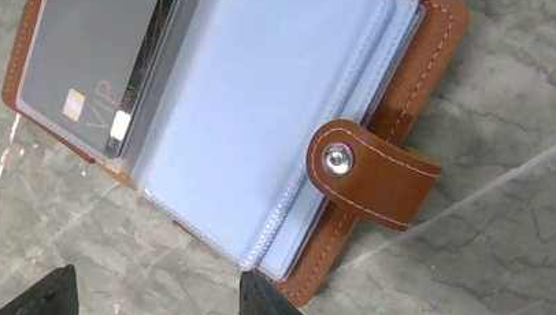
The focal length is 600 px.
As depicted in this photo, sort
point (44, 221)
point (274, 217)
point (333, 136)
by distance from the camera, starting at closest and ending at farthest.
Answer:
point (333, 136) < point (274, 217) < point (44, 221)

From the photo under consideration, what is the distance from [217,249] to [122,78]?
0.232 feet

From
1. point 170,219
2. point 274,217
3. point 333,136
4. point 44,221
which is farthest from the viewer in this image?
point 44,221

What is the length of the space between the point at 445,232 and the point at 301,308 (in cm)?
5.4

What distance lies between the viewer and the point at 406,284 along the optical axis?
0.634ft

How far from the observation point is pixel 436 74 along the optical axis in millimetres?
177

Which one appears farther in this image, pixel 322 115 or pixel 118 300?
pixel 118 300

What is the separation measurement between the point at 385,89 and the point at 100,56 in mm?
104

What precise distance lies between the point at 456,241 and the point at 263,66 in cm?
7.9

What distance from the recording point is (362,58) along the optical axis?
0.584 feet

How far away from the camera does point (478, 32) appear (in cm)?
18.0

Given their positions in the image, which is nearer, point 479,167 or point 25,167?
point 479,167

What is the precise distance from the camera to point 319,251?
0.635 ft

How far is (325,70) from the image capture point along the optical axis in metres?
0.18

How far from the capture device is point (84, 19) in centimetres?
21.7

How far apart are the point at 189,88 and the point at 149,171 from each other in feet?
0.11

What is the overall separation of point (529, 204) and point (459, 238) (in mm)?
21

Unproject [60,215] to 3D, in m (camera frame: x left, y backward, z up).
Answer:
(0.095, -0.247, -0.025)

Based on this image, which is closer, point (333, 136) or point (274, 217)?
point (333, 136)

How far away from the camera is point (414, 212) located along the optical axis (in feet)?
0.58

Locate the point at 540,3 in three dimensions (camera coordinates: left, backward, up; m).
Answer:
(-0.068, -0.174, 0.040)

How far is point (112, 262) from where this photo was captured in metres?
0.24

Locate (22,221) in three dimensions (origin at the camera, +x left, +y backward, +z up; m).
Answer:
(0.117, -0.256, -0.029)
